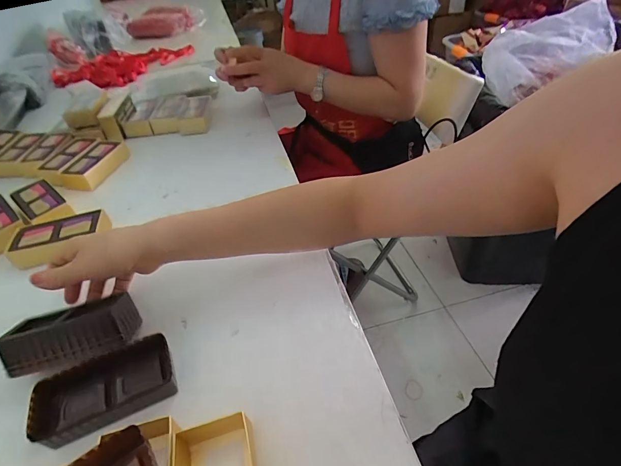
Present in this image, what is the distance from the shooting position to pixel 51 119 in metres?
0.87

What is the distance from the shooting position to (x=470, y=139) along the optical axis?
0.29 meters

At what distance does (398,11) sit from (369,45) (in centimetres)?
9.5

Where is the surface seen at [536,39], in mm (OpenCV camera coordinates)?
(589, -504, 951)

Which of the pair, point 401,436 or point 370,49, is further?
point 370,49

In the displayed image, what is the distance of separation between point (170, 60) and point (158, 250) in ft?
2.93

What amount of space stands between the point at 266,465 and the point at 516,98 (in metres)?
1.03

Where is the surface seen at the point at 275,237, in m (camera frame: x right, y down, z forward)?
(-0.037, 0.005, 0.379)

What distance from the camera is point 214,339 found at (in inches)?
14.59

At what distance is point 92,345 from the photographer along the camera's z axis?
322 mm

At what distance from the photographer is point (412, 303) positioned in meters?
1.22

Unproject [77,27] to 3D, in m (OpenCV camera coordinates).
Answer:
(-0.684, -0.601, 1.029)

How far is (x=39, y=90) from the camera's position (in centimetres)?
85.5

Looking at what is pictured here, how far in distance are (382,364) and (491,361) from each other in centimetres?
31.1

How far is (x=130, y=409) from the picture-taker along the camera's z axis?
1.006ft

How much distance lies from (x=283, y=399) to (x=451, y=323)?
0.99 metres

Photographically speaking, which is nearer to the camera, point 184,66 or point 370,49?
point 370,49

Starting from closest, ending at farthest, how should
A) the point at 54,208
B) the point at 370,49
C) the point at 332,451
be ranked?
1. the point at 332,451
2. the point at 54,208
3. the point at 370,49

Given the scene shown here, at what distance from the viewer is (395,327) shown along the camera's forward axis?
3.839ft

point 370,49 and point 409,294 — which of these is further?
point 409,294

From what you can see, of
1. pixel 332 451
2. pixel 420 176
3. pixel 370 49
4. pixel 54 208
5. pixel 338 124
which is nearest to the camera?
pixel 332 451

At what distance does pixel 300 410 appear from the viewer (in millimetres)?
307

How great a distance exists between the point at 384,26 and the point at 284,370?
58.2 cm
